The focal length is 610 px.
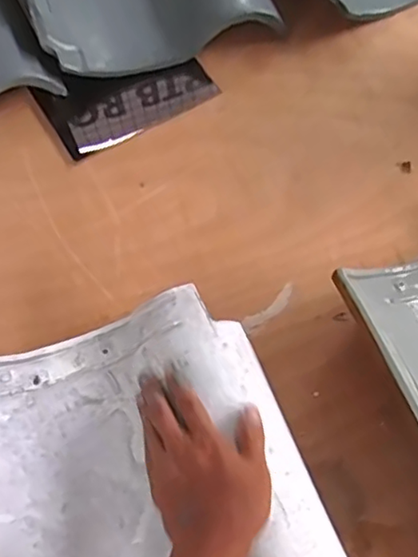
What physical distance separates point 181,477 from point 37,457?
0.493ft

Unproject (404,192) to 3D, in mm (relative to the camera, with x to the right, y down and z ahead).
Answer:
(219, -95, 704)

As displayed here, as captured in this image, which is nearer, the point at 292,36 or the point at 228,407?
the point at 228,407

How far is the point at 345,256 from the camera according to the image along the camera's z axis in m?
0.660

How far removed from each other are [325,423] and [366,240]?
206 millimetres

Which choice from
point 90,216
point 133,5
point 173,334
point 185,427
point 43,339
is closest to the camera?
point 185,427

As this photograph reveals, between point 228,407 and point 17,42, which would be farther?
point 17,42

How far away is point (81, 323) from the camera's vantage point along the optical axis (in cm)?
64.3

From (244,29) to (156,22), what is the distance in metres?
0.112

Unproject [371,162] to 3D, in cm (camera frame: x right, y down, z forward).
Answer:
(18.4, -13.0, 71.8)

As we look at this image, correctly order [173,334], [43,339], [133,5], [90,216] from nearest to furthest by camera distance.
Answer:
[173,334] → [43,339] → [90,216] → [133,5]

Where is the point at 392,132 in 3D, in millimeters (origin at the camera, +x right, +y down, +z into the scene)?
(212, -167, 735)

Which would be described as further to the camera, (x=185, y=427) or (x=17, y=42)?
(x=17, y=42)

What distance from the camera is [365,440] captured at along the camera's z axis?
58.0 cm

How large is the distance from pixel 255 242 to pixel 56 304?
0.745 feet

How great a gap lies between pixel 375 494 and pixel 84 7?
660 millimetres

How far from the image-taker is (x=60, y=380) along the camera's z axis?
0.589m

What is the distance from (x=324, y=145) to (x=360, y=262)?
15.4cm

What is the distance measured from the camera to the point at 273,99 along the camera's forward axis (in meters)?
0.766

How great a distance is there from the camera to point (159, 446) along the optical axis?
511 mm

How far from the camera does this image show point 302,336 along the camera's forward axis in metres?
0.625

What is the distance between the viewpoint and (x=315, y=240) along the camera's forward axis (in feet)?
2.208

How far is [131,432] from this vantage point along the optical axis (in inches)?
22.22
